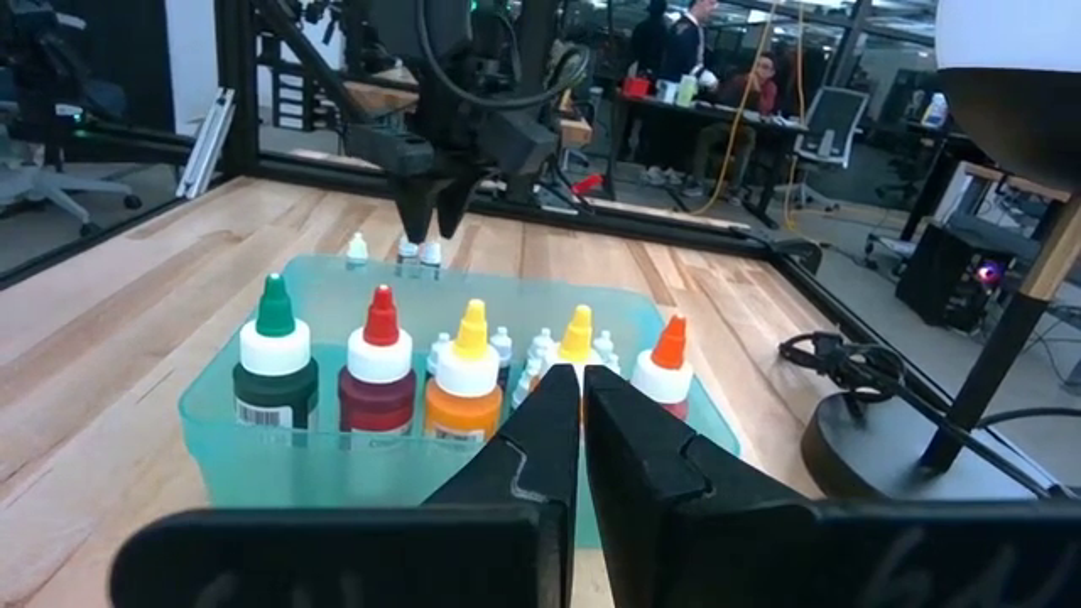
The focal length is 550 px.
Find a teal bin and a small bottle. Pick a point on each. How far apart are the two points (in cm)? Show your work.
Teal bin: at (272, 466), depth ≈ 21.9 cm
Small bottle: at (276, 372), depth ≈ 21.6 cm
Offset in the image plane ≈ 3.9 cm
Depth offset = 21.9 - 21.6 = 0.3 cm
Straight-line distance = sqrt(offset in the image plane^2 + depth offset^2) = sqrt(3.9^2 + 0.3^2) = 3.9 cm
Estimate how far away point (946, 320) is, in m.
2.713
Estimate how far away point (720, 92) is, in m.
3.315
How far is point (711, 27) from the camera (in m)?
3.211
